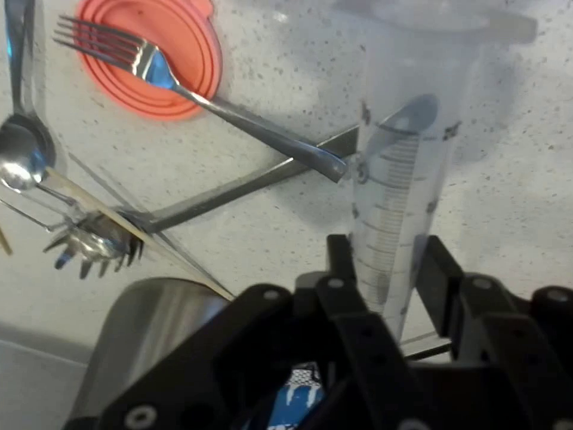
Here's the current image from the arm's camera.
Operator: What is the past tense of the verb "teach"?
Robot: Taught
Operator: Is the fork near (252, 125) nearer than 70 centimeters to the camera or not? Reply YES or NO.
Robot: YES
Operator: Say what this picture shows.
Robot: A black gripper is reaching toward a clear plastic syringe on a pale speckled surface, with metal cutlery and a coral-coloured round lid nearby.
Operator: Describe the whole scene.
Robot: The view looks down on a pale speckled surface with a black gripper coming in from the bottom. A clear marked syringe is on the right, and metal cutlery, including a fork, is on the left beside a coral-coloured round lid. A shiny metal cylinder is at the lower left.
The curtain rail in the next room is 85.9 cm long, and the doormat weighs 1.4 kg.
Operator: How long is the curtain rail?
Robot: 85.9 cm
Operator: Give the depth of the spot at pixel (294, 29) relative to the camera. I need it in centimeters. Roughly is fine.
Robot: 26
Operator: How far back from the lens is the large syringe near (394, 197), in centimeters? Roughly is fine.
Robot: 15
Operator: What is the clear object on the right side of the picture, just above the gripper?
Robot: A plastic syringe
